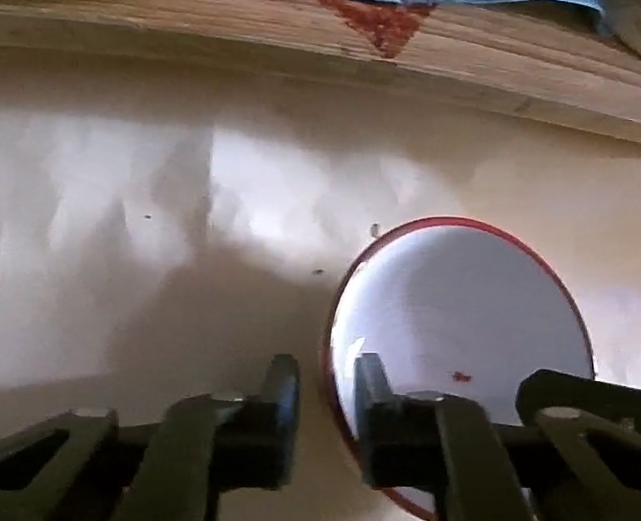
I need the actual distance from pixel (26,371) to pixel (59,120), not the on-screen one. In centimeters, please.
7.3 cm
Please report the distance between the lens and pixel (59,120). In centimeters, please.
16.9 cm
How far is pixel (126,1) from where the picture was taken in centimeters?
12.9 cm
